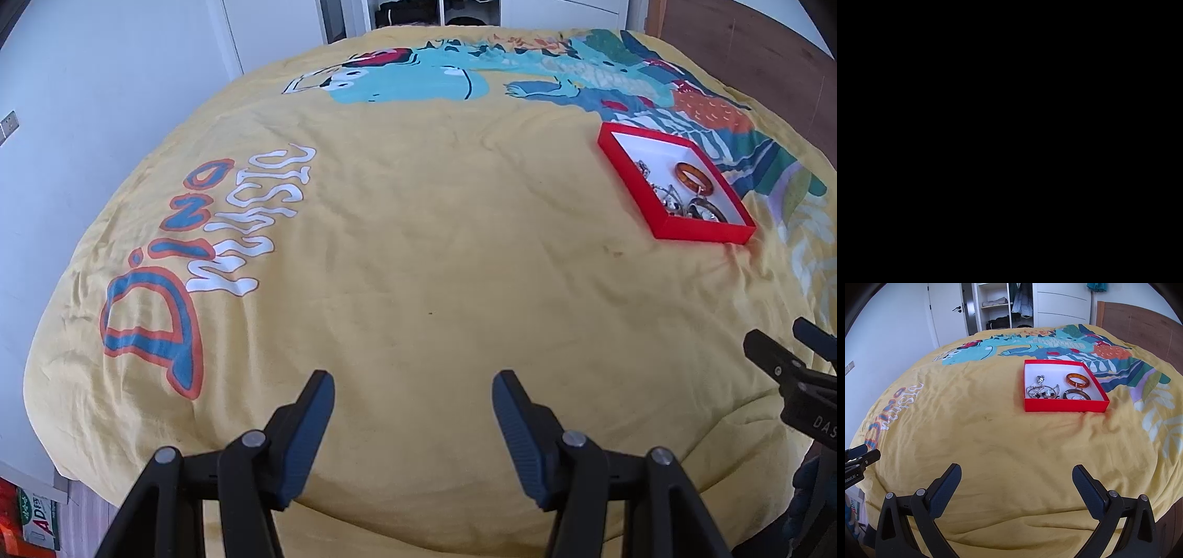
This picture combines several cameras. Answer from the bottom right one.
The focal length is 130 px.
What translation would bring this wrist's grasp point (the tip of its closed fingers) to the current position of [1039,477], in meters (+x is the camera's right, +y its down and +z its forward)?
(0.034, 0.040, 0.060)

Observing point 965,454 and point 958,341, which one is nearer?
point 965,454

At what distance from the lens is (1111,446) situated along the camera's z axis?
20.8 cm

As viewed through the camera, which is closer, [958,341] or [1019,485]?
[1019,485]

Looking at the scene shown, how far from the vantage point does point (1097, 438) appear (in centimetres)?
22.4

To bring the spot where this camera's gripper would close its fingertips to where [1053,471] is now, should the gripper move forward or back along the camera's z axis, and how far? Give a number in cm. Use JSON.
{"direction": "forward", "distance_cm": 6.3}

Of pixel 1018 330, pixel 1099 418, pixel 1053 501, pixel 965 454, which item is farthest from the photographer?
pixel 1018 330

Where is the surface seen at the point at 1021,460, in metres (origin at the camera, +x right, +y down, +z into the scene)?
(0.008, 0.054, 0.210)

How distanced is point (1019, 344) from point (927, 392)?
52.6 cm

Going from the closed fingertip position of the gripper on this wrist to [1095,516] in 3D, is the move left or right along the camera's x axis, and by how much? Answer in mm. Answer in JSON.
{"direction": "right", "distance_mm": 49}

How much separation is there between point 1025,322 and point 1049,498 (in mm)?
2199

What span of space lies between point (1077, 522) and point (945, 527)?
0.199 m

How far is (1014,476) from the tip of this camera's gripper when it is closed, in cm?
7.6

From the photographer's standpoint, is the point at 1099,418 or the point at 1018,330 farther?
the point at 1018,330

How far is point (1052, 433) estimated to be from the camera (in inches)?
9.51

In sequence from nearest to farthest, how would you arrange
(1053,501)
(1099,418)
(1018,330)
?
(1053,501)
(1099,418)
(1018,330)

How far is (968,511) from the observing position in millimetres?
157

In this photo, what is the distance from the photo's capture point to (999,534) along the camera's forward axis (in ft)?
0.441

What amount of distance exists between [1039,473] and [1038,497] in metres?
0.037

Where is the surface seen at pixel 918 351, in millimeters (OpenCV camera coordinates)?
(-1645, -1270, 1441)

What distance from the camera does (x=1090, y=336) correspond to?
25.44 inches

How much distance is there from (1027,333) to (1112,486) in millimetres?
1099

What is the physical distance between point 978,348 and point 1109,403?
72.5 centimetres

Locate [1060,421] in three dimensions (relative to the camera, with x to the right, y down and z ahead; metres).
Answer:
(0.090, -0.014, 0.261)

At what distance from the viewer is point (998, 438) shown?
0.242m

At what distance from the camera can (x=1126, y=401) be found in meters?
0.258

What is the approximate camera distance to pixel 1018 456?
21.5 cm
